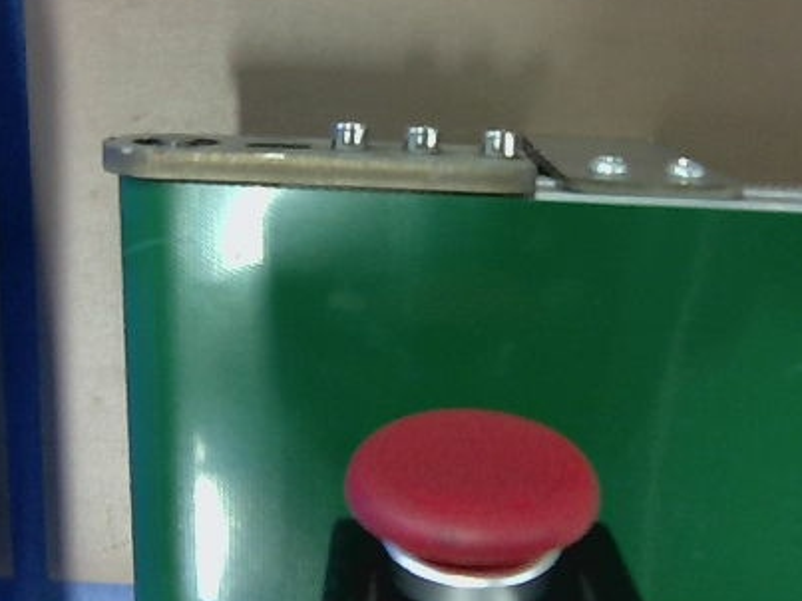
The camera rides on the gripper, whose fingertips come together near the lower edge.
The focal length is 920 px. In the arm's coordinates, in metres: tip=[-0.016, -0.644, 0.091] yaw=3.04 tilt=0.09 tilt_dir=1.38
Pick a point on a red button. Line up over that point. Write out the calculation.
Red button: pixel (468, 488)
Spot straight below the gripper: (484, 575)
Offset right in the picture ≈ -0.003 m
Offset up in the picture ≈ 0.024 m
Picture right, in the arm's axes = (cos(yaw), sin(yaw)) = (cos(3.04), sin(3.04)) = (-0.995, 0.101)
Picture up, in the arm's axes = (-sin(yaw), cos(yaw)) = (-0.101, -0.995)
Move = offset right × picture right + offset up × picture up = -0.003 × (-0.995, 0.101) + 0.024 × (-0.101, -0.995) = (0.001, -0.024) m
Goal = tip + move = (-0.016, -0.644) + (0.001, -0.024) = (-0.015, -0.668) m
Distance to move = √(0.001² + (-0.024)²) = 0.024 m
Already lined up (within 0.02 m)? 0.024 ≥ 0.02, so no
